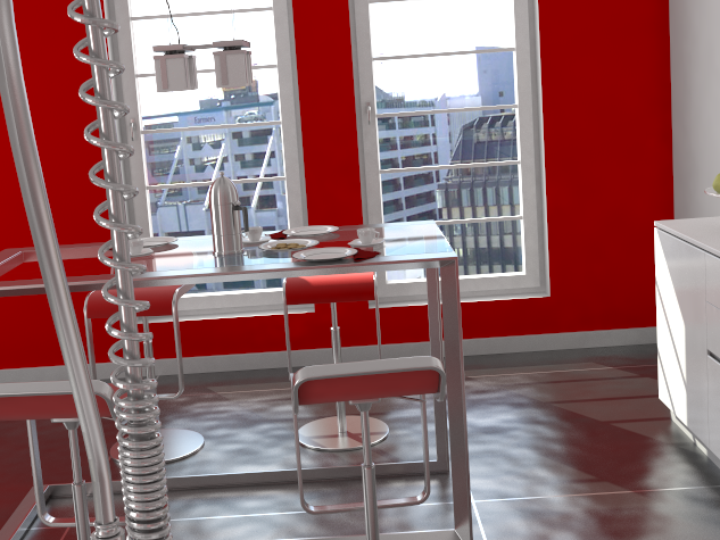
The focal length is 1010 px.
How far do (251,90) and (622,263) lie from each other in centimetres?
224

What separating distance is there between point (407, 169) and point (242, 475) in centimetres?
217

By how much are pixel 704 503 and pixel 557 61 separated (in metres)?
2.57

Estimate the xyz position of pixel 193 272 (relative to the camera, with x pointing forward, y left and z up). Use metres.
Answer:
(3.21, 0.53, -0.01)

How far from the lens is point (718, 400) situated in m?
3.76

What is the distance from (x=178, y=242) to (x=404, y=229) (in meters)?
0.86

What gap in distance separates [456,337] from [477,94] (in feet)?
8.42

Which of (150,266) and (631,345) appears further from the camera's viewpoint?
(631,345)

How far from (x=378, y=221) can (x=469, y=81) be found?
92 cm

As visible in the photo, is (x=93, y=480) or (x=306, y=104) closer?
(x=93, y=480)

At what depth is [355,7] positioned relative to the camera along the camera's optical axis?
17.7 ft

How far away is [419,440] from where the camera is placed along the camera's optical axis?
4428mm

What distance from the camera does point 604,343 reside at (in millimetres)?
5651

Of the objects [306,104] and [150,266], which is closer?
[150,266]

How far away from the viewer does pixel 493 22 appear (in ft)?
17.8

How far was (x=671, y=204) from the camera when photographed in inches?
218

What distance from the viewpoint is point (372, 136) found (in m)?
5.53

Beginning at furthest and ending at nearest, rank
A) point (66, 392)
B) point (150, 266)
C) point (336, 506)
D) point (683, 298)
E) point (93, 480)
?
point (683, 298)
point (150, 266)
point (336, 506)
point (66, 392)
point (93, 480)

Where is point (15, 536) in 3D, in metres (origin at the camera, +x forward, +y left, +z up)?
(3.63, 1.23, -0.95)

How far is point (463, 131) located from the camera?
5547 millimetres

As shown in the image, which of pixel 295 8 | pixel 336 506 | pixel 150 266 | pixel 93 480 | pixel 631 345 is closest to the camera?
pixel 93 480

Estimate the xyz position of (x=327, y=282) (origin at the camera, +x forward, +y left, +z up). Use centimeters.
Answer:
(427, 14, -5)

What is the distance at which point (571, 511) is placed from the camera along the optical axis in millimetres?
3670
